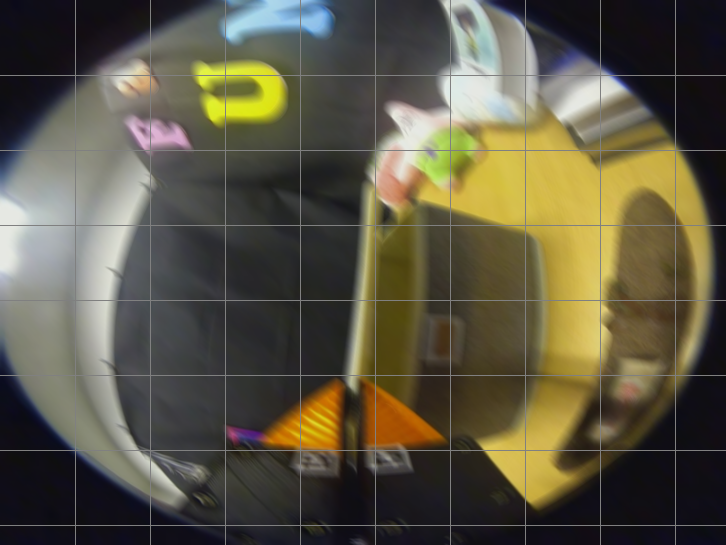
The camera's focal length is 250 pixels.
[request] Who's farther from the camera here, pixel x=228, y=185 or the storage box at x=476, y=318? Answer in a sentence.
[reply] Between pixel x=228, y=185 and the storage box at x=476, y=318, the more distant from the lens is pixel x=228, y=185.
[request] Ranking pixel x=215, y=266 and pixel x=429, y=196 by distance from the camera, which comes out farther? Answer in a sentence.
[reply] As for pixel x=215, y=266 and pixel x=429, y=196, the farther away is pixel x=215, y=266.
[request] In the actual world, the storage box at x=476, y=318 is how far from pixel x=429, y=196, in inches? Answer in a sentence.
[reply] The distance of the storage box at x=476, y=318 from pixel x=429, y=196 is about 19.0 in.
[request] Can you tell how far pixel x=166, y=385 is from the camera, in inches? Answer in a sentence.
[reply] Measured from the camera, pixel x=166, y=385 is 31.1 in away.
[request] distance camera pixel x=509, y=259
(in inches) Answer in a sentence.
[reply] Judging by eye, pixel x=509, y=259 is 8.5 in from the camera.
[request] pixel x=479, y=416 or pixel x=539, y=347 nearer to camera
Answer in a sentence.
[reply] In the comparison between pixel x=479, y=416 and pixel x=539, y=347, the closer to the camera is pixel x=479, y=416.
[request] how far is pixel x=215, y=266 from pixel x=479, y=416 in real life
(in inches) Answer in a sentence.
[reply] The distance of pixel x=479, y=416 from pixel x=215, y=266 is about 47.2 in.
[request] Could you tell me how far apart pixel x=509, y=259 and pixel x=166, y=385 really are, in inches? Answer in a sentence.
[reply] The real-world distance between pixel x=509, y=259 and pixel x=166, y=385 is approximately 54.6 in.
